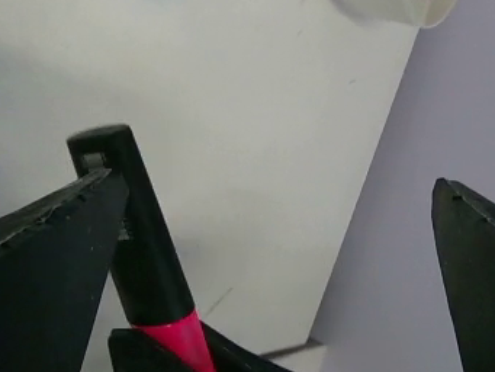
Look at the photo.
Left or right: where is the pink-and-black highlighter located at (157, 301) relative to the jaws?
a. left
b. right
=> a
